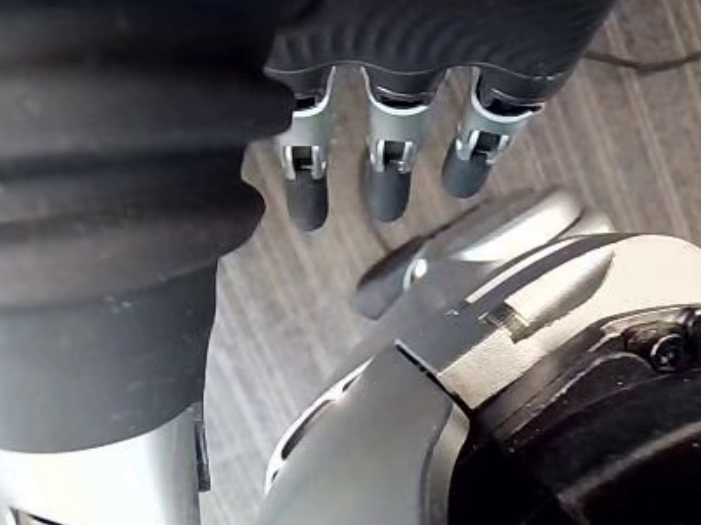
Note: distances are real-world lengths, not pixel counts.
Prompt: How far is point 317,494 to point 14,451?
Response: 5.3 centimetres

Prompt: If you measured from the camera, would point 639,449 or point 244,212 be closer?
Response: point 244,212

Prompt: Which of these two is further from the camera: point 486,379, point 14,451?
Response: point 486,379

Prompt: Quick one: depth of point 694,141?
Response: 52.0 centimetres

